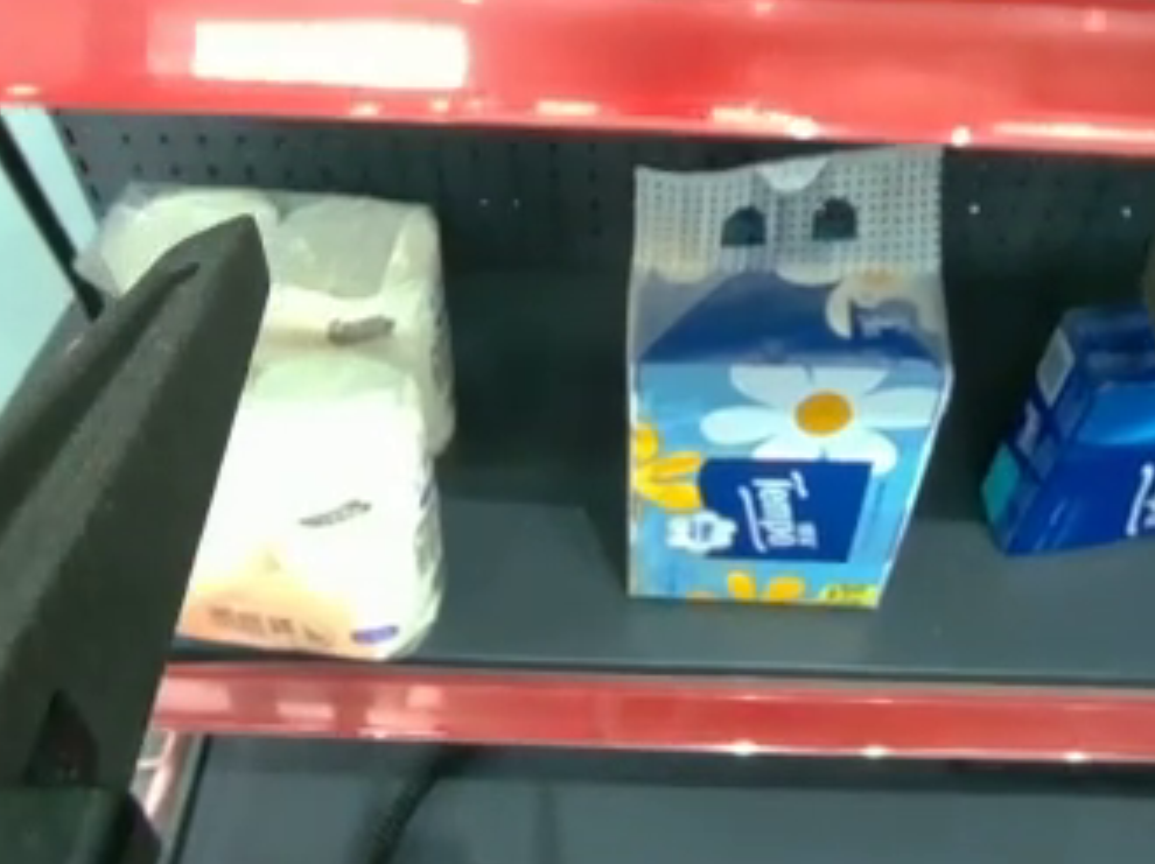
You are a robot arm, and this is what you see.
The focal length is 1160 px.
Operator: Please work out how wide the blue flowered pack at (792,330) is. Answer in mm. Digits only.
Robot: 130
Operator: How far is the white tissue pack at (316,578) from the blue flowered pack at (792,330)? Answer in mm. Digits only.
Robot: 255
